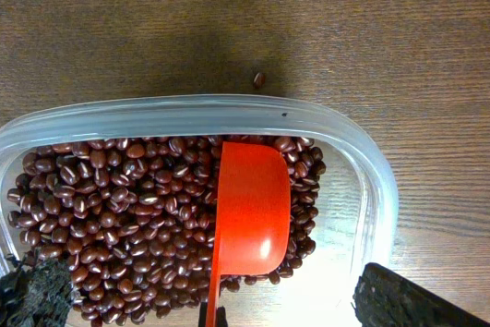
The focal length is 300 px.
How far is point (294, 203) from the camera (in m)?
0.140
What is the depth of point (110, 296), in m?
0.139
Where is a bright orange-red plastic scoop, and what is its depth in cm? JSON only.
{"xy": [254, 185], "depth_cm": 11.5}
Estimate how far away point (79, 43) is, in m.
0.156
